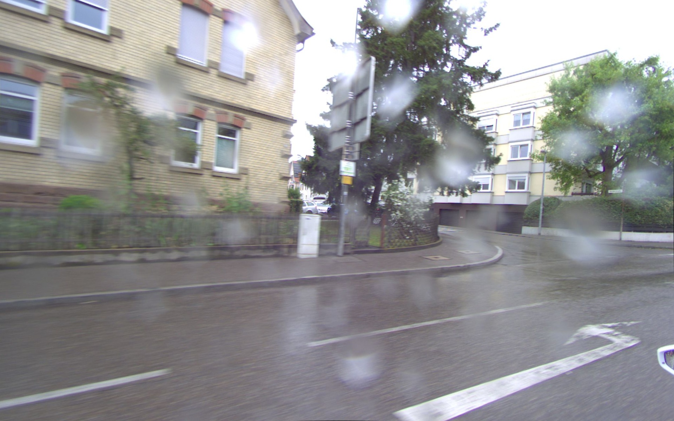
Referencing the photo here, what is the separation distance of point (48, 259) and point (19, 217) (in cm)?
89

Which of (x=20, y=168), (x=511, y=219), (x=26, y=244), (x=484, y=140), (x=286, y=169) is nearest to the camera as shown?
(x=26, y=244)

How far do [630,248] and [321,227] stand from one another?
1359cm

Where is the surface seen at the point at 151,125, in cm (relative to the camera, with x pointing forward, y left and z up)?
(957, 522, 235)

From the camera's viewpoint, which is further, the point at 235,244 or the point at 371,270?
the point at 235,244

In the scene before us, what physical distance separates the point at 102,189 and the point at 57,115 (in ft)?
6.35

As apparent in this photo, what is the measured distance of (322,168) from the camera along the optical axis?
16.3 m

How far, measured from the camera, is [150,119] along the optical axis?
30.8ft

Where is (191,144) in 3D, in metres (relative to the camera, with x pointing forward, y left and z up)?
(8.92, 3.82, 1.71)

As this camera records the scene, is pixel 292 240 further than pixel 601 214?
No

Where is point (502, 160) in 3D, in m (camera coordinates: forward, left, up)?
(32.09, -15.15, 4.66)

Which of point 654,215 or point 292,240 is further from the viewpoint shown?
point 654,215

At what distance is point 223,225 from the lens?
27.0ft

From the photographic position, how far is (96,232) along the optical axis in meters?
7.35

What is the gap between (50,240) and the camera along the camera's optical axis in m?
6.78

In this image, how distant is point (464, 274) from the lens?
8056mm

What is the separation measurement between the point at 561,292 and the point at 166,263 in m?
7.97

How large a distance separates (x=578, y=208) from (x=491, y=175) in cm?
1307

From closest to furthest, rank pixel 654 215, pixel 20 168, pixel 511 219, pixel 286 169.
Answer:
pixel 20 168, pixel 286 169, pixel 654 215, pixel 511 219

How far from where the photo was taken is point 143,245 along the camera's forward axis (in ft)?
24.2

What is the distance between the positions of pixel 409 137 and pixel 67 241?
11.7 m

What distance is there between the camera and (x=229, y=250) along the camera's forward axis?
8244 millimetres

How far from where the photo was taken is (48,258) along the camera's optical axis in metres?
6.58
